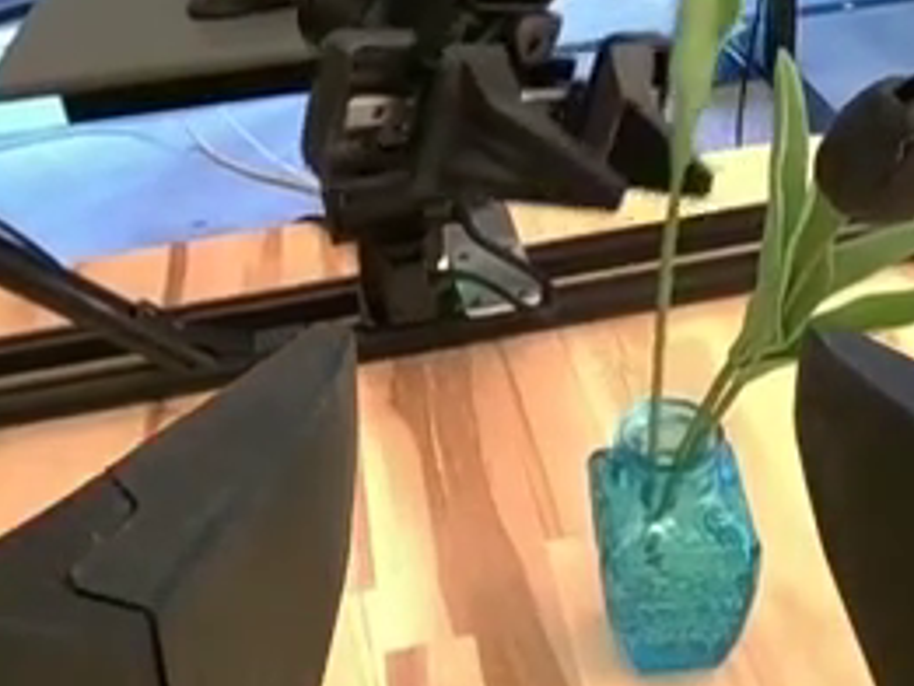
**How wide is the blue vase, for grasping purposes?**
approx. 6.4 cm

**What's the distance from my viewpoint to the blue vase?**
approx. 47.0 cm

